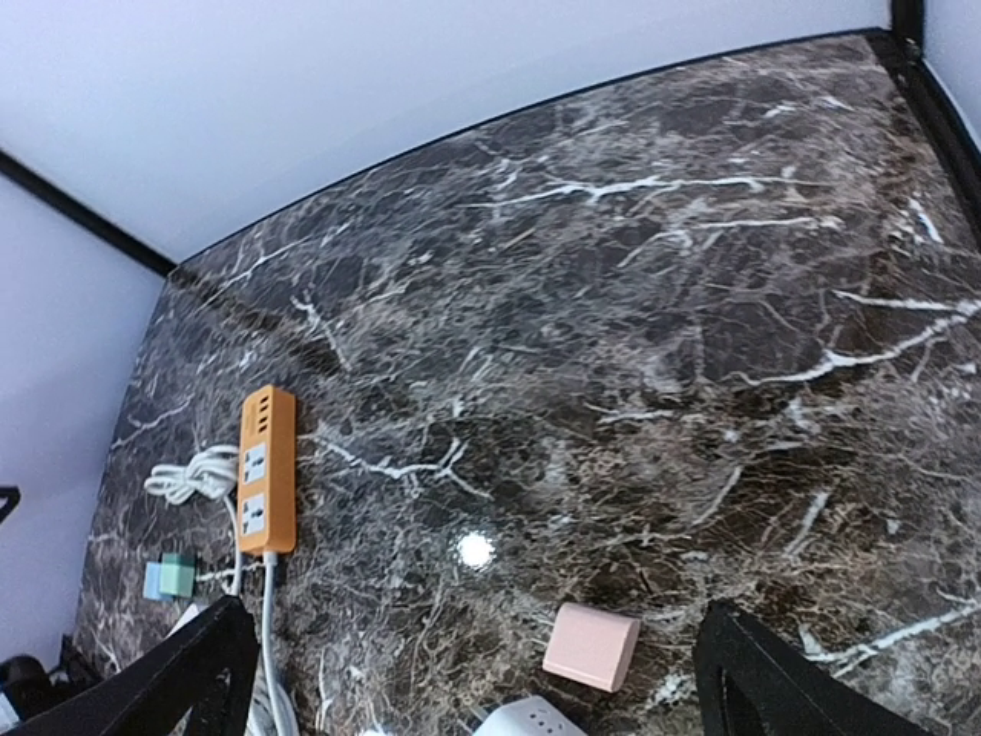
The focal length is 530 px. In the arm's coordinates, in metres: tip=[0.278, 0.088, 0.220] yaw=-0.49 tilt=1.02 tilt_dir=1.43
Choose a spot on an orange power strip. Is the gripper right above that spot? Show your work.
Orange power strip: at (267, 451)
Where the gripper would land: (670, 616)
Offset right in the image ≈ -0.324 m
Offset up in the image ≈ 0.144 m
Image right, in the arm's axes = (cos(yaw), sin(yaw)) = (cos(-0.49), sin(-0.49)) = (0.882, -0.471)
Image up, in the arm's axes = (-sin(yaw), cos(yaw)) = (0.471, 0.882)
Move = offset right × image right + offset up × image up = -0.324 × (0.882, -0.471) + 0.144 × (0.471, 0.882) = (-0.218, 0.280) m
Goal = tip + move = (0.278, 0.088) + (-0.218, 0.280) = (0.060, 0.368) m
Length of the move = √((-0.218)² + 0.280²) = 0.355 m
Lined up (within 0.02 m)? 0.355 ≥ 0.02, so no
